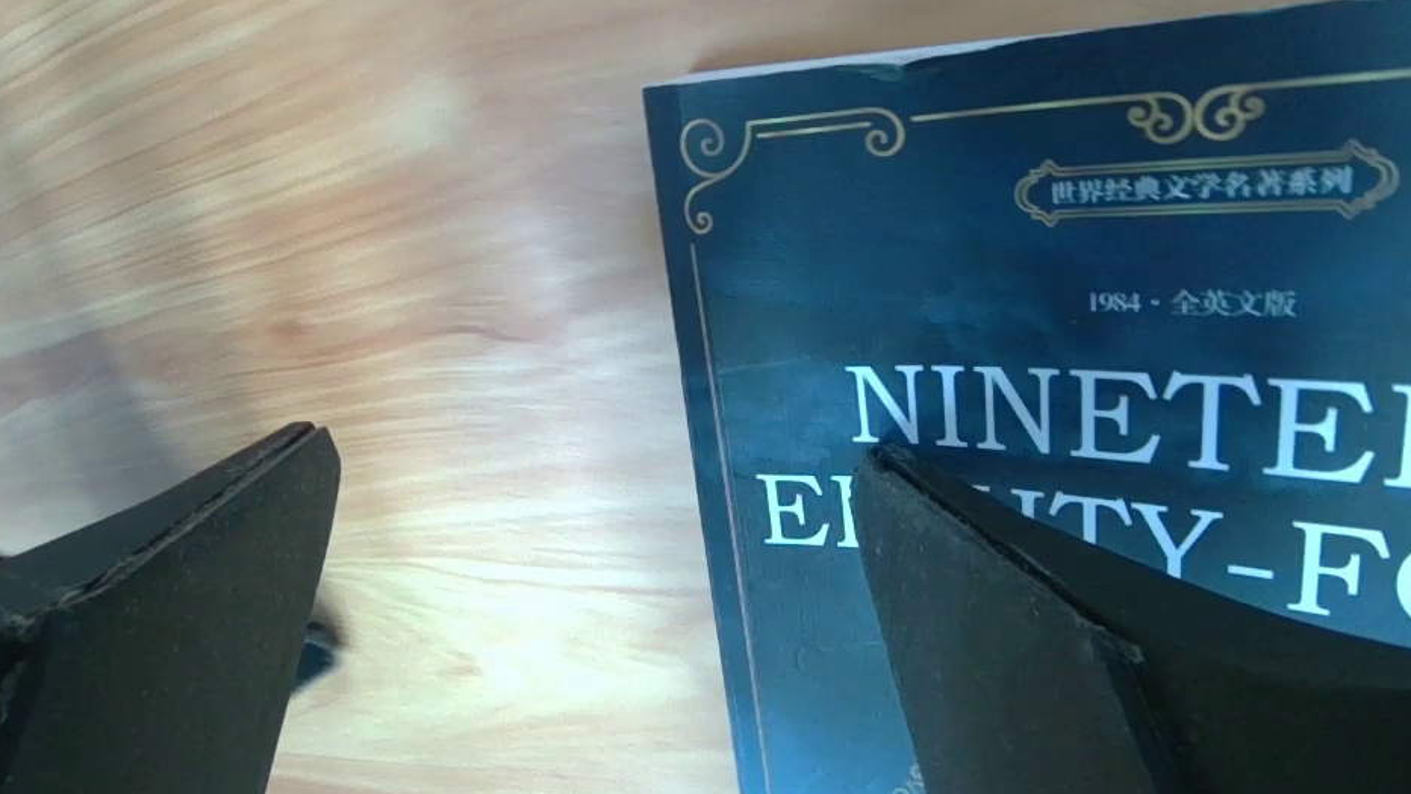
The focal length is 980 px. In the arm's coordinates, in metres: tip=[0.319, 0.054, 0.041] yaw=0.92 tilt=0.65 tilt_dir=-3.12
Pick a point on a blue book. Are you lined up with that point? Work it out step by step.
Blue book: pixel (1164, 262)
Where the gripper would land, going straight down: (680, 376)
Offset right in the image ≈ 0.071 m
Offset up in the image ≈ 0.036 m
Image right, in the arm's axes = (cos(yaw), sin(yaw)) = (cos(0.92), sin(0.92)) = (0.606, 0.796)
Image up, in the arm's axes = (-sin(yaw), cos(yaw)) = (-0.796, 0.606)
Move = offset right * image right + offset up * image up = 0.071 * (0.606, 0.796) + 0.036 * (-0.796, 0.606) = (0.014, 0.078) m
New position = tip + move = (0.319, 0.054) + (0.014, 0.078) = (0.333, 0.132) m
Distance to move = sqrt(0.014^2 + 0.078^2) = 0.079 m
Lined up (within 0.02 m)? 0.079 >= 0.02, so no
